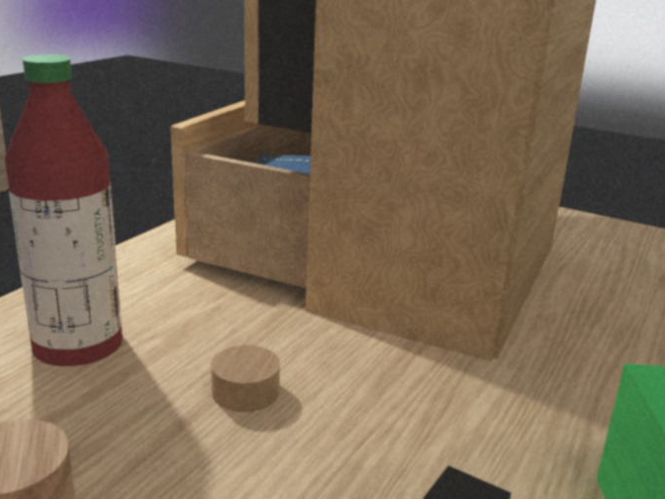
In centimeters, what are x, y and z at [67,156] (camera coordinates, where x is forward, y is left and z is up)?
(48.8, 17.7, 6.2)

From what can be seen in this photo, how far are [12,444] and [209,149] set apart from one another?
14.31 inches

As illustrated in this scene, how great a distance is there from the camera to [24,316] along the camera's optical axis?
60.9cm

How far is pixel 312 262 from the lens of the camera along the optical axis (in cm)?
61.7

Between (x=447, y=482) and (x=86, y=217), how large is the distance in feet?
0.98

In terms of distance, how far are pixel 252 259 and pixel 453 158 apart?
0.732 feet

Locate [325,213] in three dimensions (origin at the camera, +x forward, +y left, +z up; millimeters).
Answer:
(595, 6, 29)

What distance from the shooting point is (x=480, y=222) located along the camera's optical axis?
0.54 m

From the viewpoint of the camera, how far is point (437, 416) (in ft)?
1.67

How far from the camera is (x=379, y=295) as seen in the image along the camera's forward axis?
600 millimetres

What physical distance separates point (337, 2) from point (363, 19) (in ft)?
0.07

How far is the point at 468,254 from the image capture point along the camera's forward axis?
55.4 cm

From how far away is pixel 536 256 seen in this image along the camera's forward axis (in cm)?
68.2

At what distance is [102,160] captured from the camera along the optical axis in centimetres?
50.9

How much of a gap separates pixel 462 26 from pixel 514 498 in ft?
1.00

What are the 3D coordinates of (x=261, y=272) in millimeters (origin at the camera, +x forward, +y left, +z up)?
(669, 65, -21)

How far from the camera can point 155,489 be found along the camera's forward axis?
0.43 meters

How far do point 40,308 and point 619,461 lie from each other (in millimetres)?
398
